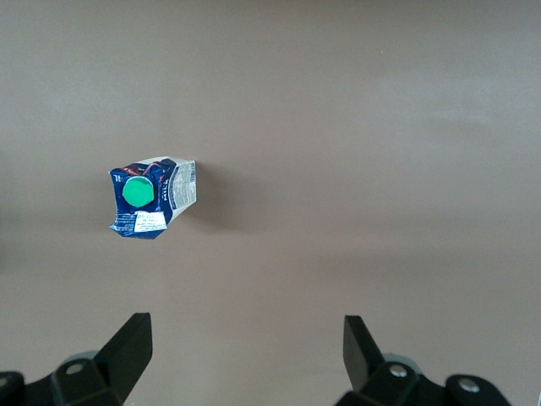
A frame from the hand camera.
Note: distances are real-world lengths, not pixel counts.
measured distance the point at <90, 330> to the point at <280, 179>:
44 centimetres.
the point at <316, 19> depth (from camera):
52 centimetres.
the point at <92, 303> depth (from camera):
59 centimetres.
